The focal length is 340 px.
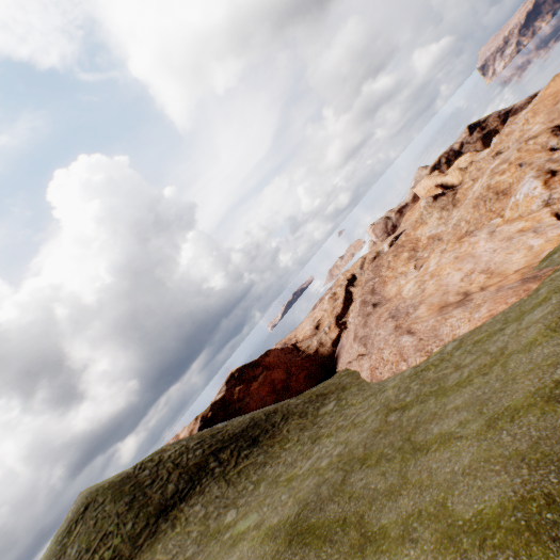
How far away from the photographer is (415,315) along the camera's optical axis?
2307cm

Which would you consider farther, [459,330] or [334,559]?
[459,330]

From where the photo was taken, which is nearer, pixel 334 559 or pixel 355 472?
pixel 334 559

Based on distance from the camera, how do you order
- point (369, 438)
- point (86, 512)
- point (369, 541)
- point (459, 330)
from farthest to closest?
point (86, 512)
point (459, 330)
point (369, 438)
point (369, 541)

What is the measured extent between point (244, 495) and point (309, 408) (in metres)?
8.03

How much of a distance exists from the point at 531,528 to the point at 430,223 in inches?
1648

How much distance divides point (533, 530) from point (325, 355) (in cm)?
4181

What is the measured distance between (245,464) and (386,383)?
32.2 ft

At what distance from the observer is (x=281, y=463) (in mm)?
19187

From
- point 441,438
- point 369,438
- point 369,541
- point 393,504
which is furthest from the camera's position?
point 369,438

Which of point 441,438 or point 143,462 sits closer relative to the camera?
point 441,438

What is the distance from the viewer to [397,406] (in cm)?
1461

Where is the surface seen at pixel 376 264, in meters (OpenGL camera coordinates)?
(13.50, 2.21, -46.66)

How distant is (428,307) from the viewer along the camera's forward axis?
2254cm

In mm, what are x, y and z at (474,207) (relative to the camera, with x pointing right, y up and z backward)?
(17263, 6403, -29120)

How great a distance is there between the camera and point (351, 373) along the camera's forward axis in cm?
2831

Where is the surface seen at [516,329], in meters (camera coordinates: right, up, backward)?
(8.64, -1.79, -11.96)

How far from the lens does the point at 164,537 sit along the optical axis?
60.4 ft

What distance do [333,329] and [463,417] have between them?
42341 mm

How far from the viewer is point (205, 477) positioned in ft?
70.4

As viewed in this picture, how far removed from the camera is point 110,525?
21052mm

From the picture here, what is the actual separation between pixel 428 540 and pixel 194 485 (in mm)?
18190

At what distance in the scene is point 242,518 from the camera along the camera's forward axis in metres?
15.8
